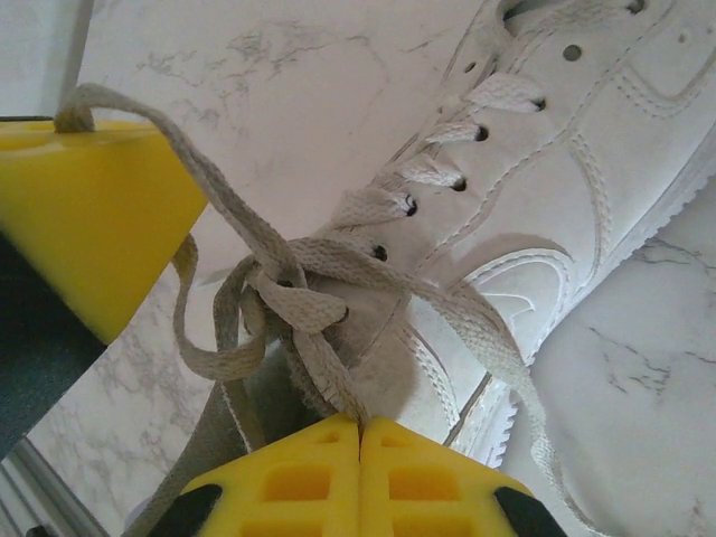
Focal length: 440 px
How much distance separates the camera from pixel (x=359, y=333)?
103 mm
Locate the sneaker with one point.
(x=559, y=169)
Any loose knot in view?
yep
